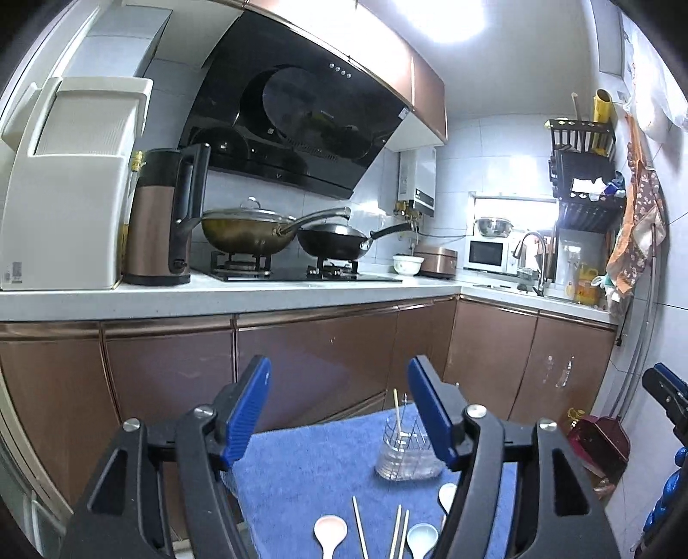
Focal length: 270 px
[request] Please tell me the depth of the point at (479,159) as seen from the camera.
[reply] 1.640 m.
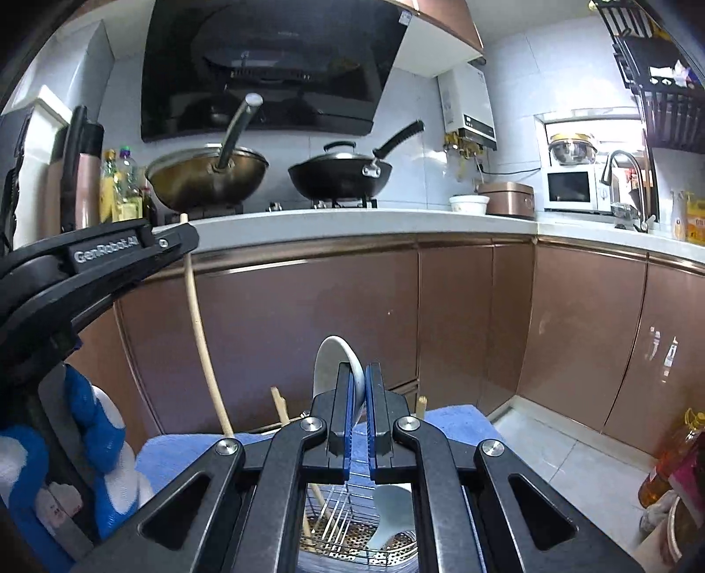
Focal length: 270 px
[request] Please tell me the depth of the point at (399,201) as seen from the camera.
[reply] 1.168 m.
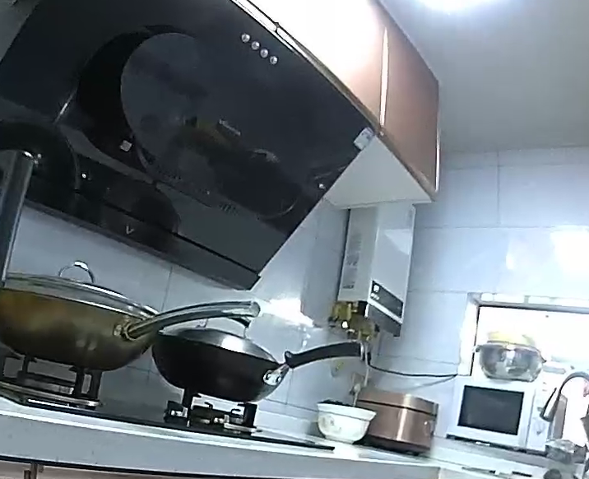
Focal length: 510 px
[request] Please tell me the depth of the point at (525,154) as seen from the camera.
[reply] 2.112 m.
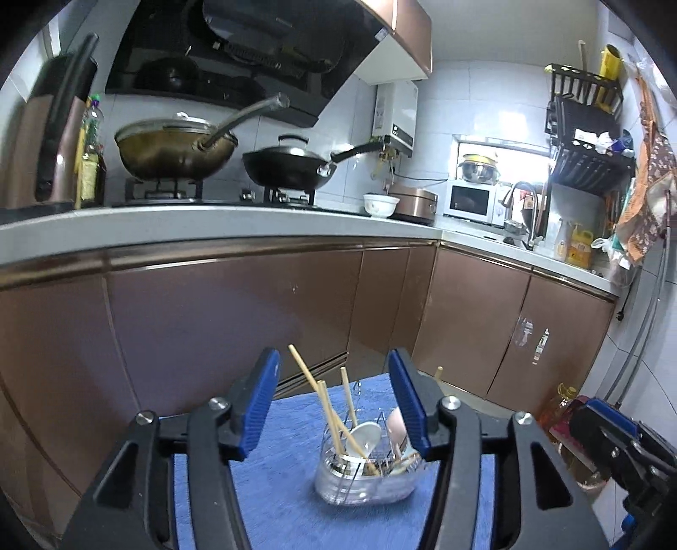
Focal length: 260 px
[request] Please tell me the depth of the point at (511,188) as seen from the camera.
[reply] 1.035 m.
